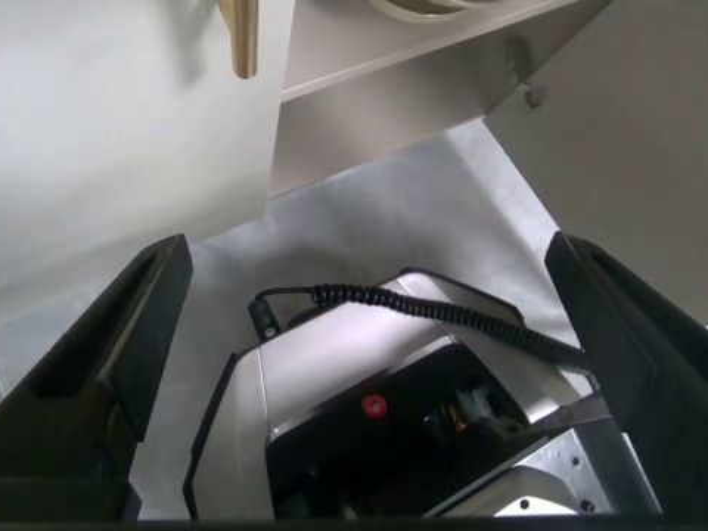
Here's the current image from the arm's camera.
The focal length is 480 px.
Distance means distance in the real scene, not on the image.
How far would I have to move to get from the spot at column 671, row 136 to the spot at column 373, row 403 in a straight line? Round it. roughly 18 inches
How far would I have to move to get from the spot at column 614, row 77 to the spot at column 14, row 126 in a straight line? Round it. roughly 24 inches
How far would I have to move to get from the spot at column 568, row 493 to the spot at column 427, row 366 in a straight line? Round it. roughly 9 inches
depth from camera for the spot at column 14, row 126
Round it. roughly 10 inches
